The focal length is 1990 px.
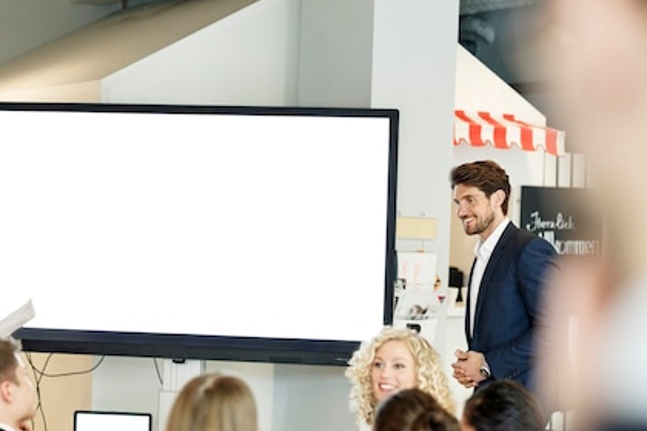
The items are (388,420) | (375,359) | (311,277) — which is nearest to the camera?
(388,420)

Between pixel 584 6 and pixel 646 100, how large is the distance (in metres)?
0.02

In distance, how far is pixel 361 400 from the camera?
5736 mm

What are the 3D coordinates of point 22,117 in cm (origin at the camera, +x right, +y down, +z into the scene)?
(-116, -38, 765)

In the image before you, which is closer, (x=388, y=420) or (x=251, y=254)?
(x=388, y=420)

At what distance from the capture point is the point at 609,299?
40 centimetres

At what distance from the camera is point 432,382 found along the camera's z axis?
5.57 meters

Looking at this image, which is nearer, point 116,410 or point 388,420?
point 388,420

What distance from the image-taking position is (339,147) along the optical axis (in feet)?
24.3

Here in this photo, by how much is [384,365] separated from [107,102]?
9.48 feet

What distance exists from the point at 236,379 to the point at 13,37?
9097 mm

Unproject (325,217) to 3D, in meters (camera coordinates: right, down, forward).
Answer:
(0.01, 0.01, 7.40)

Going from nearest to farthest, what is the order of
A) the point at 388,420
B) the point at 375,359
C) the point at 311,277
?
the point at 388,420 → the point at 375,359 → the point at 311,277

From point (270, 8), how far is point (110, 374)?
68.6 inches

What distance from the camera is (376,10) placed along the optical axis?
793 centimetres

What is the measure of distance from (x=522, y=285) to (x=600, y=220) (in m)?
5.48

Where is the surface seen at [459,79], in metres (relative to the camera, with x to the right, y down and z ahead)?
(0.72, -0.72, 10.60)

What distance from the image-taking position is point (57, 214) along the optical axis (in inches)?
298

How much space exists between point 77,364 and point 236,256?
1.30 metres

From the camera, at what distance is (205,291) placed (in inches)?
295

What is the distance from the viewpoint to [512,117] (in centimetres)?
1099

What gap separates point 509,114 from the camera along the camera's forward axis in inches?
433
